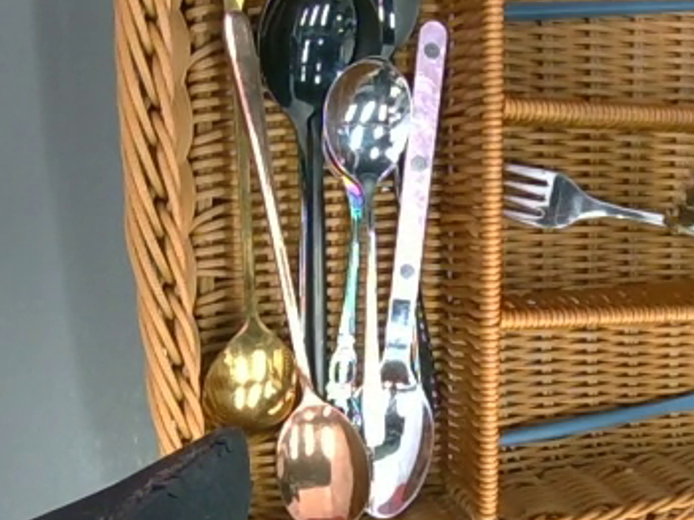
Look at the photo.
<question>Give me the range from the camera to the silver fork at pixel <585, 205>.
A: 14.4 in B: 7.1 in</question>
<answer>A</answer>
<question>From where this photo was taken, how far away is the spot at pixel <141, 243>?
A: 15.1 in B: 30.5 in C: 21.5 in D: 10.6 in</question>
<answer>D</answer>
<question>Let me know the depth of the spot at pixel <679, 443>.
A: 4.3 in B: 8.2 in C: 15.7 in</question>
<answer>C</answer>
